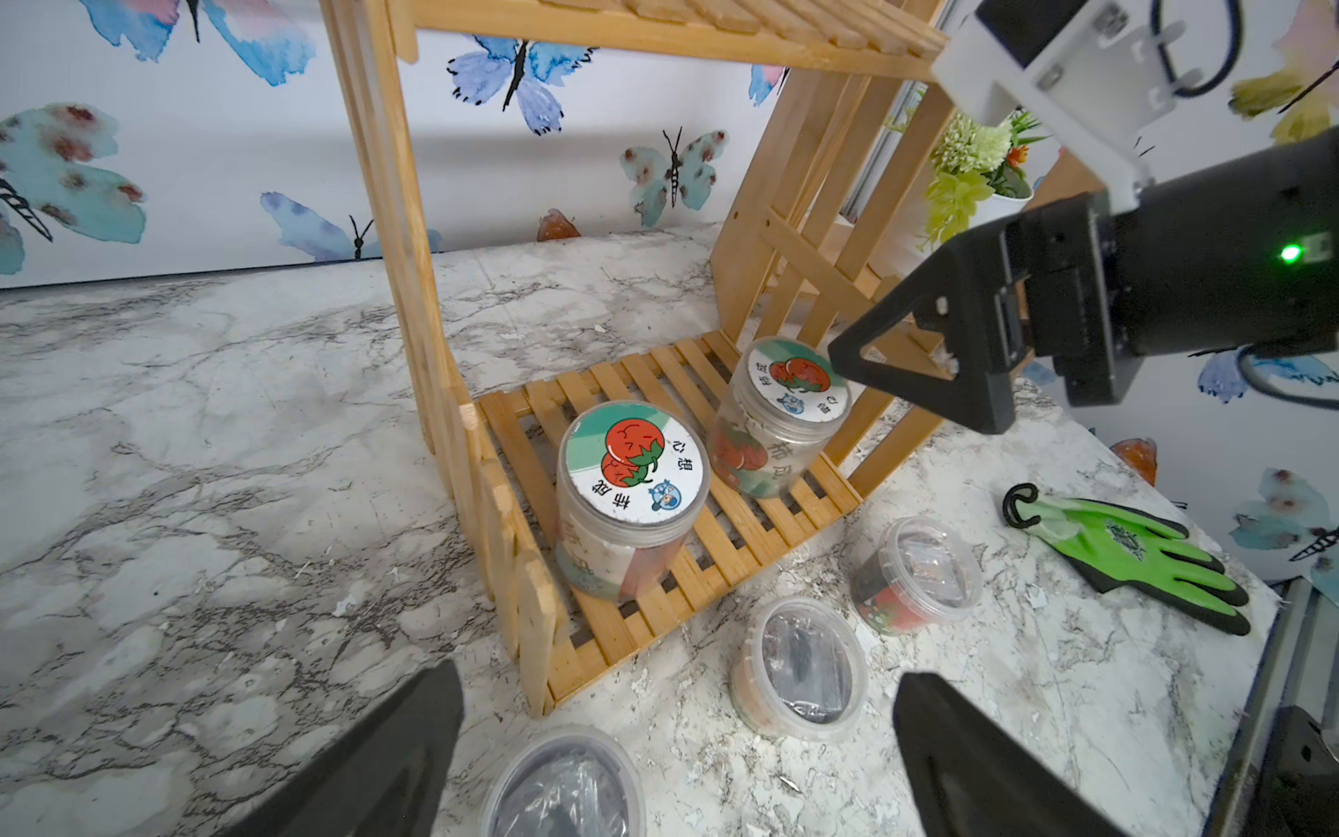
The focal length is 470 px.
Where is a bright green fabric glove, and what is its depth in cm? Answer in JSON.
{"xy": [1123, 547], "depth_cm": 45.2}
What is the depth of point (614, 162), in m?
0.539
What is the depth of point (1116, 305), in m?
0.147
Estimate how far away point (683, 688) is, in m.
0.294
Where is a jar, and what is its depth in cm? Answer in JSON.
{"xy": [634, 483], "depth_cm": 24.2}
